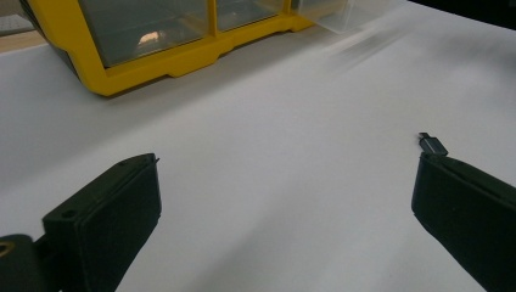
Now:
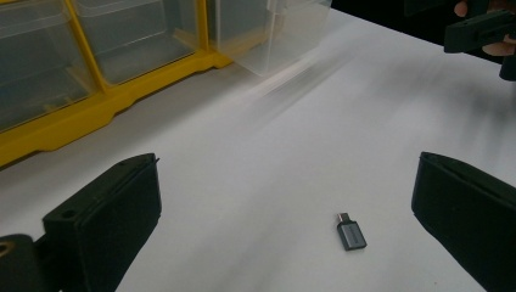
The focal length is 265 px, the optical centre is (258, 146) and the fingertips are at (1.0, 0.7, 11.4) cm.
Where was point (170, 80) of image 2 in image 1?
[260, 35]
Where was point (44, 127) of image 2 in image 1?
[172, 55]
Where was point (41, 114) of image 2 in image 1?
[167, 47]
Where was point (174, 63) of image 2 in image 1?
[264, 21]
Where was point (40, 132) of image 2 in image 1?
[170, 59]
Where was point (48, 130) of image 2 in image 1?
[174, 59]
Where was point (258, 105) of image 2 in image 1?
[332, 60]
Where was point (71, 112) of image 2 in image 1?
[190, 47]
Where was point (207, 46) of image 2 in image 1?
[288, 10]
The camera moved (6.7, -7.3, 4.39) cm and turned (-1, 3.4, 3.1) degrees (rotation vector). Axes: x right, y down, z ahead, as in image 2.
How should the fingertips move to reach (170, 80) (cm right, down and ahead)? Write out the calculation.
Match in image 1: (260, 35)
Lens distortion: small
With the camera's turn undone = (260, 35) rotated by (1, -3.4, -3.1) degrees = (238, 30)
Parallax in x = 238 - 170 = 68 px
Pixels from centre = 238 - 258 = -20 px
Depth = (focal length * move right - pixels from centre * move ahead) / parallax = (265 * 6.7 - (-20) * 4.39) / 68 = (1775.5 - (-87.8)) / 68 = 1863.3 / 68 = 27.4 cm
Right of the camera = (x - centre x) * depth / focal length = (170 - 258) * 27.4 / 265 = -9.1 cm
Down from the camera = (y - centre y) * depth / focal length = (80 - 146) * 27.4 / 265 = -6.8 cm
Offset = (right, down, depth) - fingertips = (-9.1, -6.8, 27.4) - (1.0, 0.7, 11.4) = (-10.1, -7.5, 16.0) cm
Would closing now pinch that exact spot? no
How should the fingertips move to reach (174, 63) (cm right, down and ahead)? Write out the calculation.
Match in image 1: (264, 21)
Lens distortion: small
With the camera's turn undone = (264, 21) rotated by (1, -3.4, -3.1) degrees = (241, 15)
Parallax in x = 241 - 174 = 67 px
Pixels from centre = 241 - 258 = -17 px
Depth = (focal length * move right - pixels from centre * move ahead) / parallax = (265 * 6.7 - (-17) * 4.39) / 67 = (1775.5 - (-74.63)) / 67 = 1850.13 / 67 = 27.6 cm
Right of the camera = (x - centre x) * depth / focal length = (174 - 258) * 27.6 / 265 = -8.7 cm
Down from the camera = (y - centre y) * depth / focal length = (63 - 146) * 27.6 / 265 = -8.6 cm
Offset = (right, down, depth) - fingertips = (-8.7, -8.6, 27.6) - (1.0, 0.7, 11.4) = (-9.7, -9.3, 16.2) cm
Would closing now pinch that exact spot? no
